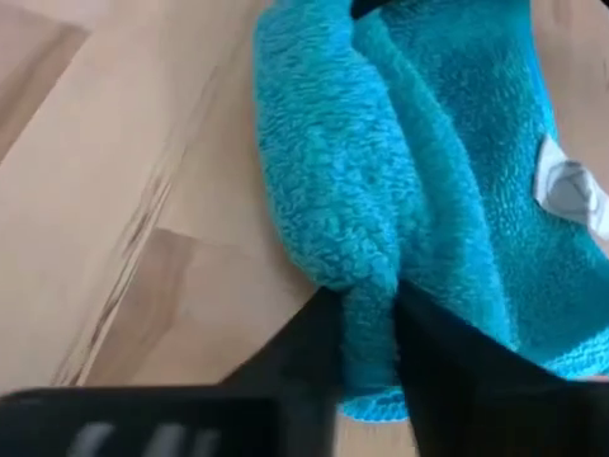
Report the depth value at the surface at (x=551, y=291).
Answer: 4.8 inches.
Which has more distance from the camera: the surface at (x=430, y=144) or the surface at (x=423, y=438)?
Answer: The surface at (x=430, y=144).
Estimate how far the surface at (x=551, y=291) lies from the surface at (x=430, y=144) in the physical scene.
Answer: 2.3 inches.
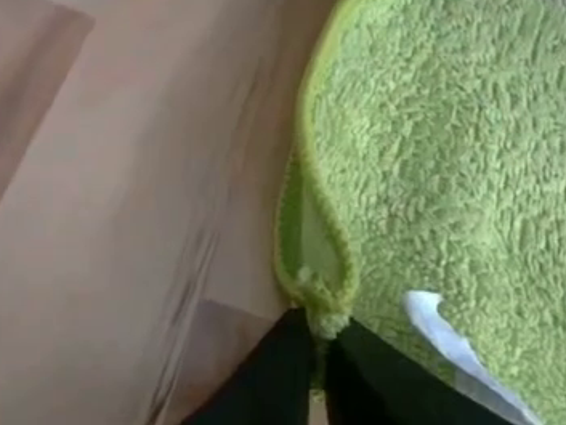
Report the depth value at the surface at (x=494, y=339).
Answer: 4.5 inches.
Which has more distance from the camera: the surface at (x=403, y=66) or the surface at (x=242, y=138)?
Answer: The surface at (x=403, y=66).
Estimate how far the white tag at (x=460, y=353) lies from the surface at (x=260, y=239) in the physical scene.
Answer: 1.9 inches.
